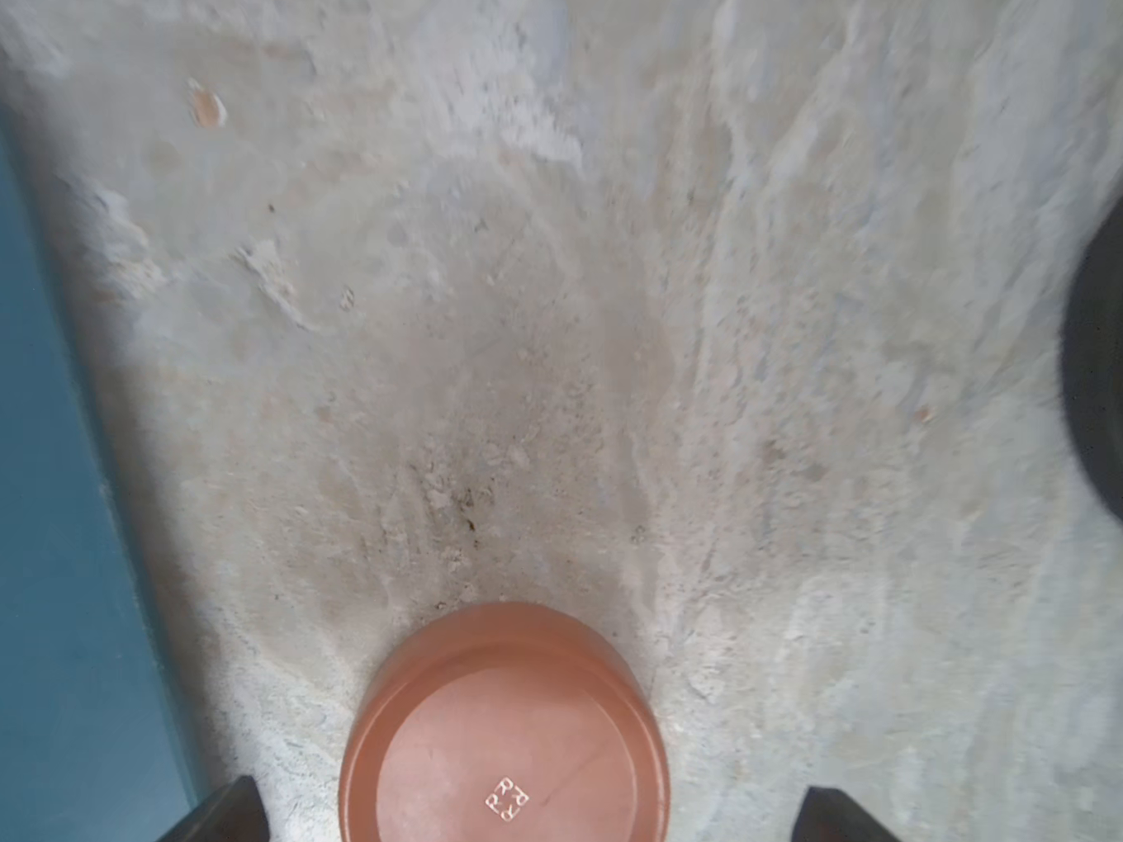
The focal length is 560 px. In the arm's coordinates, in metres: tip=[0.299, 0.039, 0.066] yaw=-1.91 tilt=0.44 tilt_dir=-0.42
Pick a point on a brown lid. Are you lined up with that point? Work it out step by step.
Brown lid: pixel (507, 794)
Spot straight below the gripper: (523, 709)
Offset right in the image ≈ -0.003 m
Offset up in the image ≈ -0.020 m
Image right, in the arm's axes = (cos(yaw), sin(yaw)) = (cos(-1.91), sin(-1.91)) = (-0.333, -0.943)
Image up, in the arm's axes = (-sin(yaw), cos(yaw)) = (0.943, -0.333)
Move = offset right * image right + offset up * image up = -0.003 * (-0.333, -0.943) + (-0.020) * (0.943, -0.333) = (-0.018, 0.009) m
New position = tip + move = (0.299, 0.039) + (-0.018, 0.009) = (0.281, 0.048) m
Distance to move = sqrt((-0.018)^2 + 0.009^2) = 0.02012 m
Lined up (within 0.02 m)? 0.02012 >= 0.02, so no
